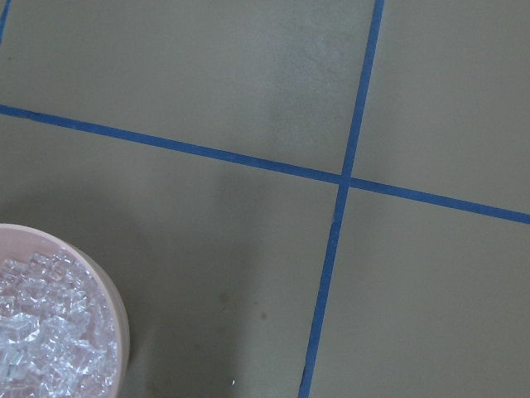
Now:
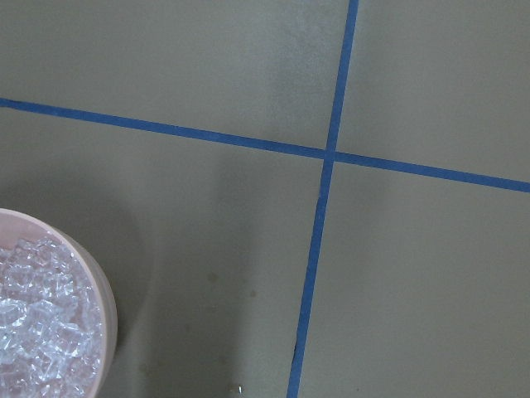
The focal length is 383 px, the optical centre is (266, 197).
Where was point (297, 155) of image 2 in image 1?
[313, 179]
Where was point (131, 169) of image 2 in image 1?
[147, 186]
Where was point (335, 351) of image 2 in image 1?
[343, 377]
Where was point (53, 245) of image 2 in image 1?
[67, 260]
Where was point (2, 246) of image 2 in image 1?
[16, 259]
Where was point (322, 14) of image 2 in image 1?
[343, 40]
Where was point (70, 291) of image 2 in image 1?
[83, 307]
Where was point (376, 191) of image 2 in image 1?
[390, 218]
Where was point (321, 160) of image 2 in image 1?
[336, 185]
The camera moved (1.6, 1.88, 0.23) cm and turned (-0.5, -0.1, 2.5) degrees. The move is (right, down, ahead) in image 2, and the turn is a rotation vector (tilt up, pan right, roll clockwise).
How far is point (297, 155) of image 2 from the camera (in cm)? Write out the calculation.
In image 1: (313, 179)
Lens distortion: small
Corrected for the turn = (313, 179) rotated by (0.5, 0.1, -2.5) degrees = (313, 174)
Disparity in y = 174 - 155 = 19 px
Pixels from centre = 174 - 197 = -23 px
Depth = (focal length * move down - pixels from centre * move ahead) / disparity = (383 * 1.88 - (-23) * 0.23) / 19 = (720.04 - (-5.29)) / 19 = 725.33 / 19 = 38.2 cm
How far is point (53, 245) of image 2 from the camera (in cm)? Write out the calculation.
In image 1: (67, 260)
Lens distortion: small
Corrected for the turn = (67, 260) rotated by (0.5, 0.1, -2.5) degrees = (71, 265)
Disparity in y = 265 - 245 = 20 px
Pixels from centre = 265 - 197 = 68 px
Depth = (focal length * move down - pixels from centre * move ahead) / disparity = (383 * 1.88 - 68 * 0.23) / 20 = (720.04 - 15.64) / 20 = 704.4 / 20 = 35.2 cm
